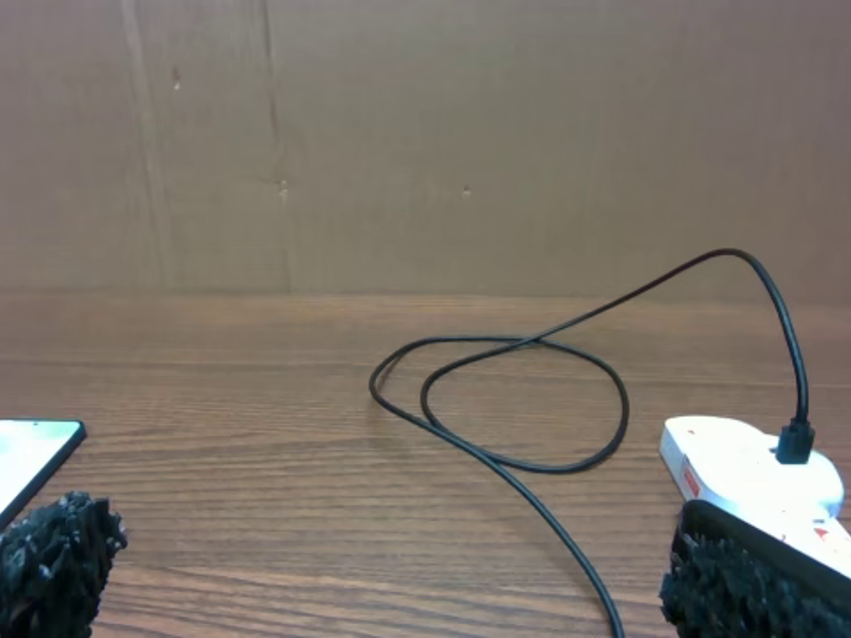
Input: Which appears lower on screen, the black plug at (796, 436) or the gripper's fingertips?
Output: the gripper's fingertips
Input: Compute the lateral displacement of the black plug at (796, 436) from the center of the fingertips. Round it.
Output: right: 20 cm
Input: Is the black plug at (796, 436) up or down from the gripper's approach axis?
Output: down
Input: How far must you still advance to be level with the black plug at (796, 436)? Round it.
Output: 17 cm
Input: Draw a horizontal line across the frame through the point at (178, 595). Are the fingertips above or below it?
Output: above
